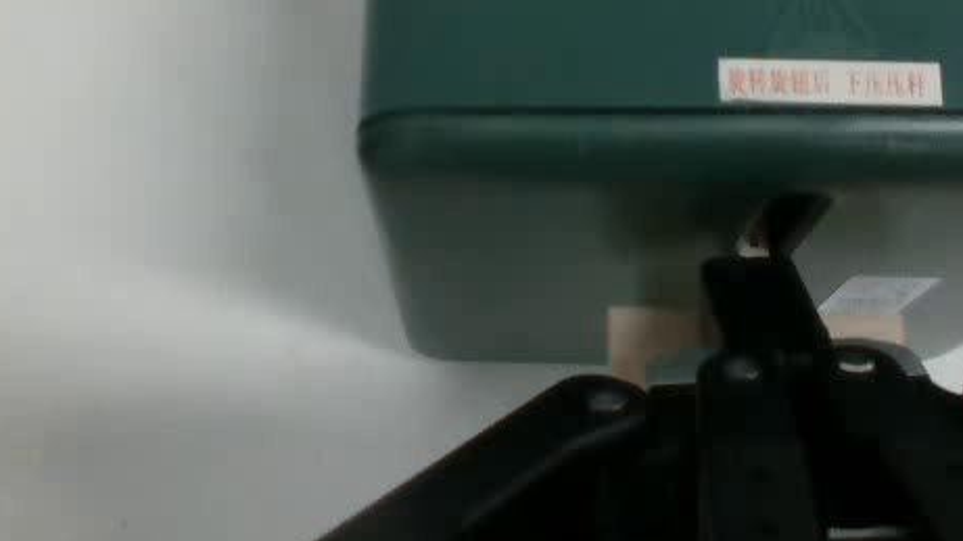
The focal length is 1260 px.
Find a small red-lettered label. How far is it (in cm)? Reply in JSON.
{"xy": [750, 82], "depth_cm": 17.3}
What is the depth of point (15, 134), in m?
0.33
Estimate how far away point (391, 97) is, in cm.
17.3
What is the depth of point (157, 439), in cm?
30.8
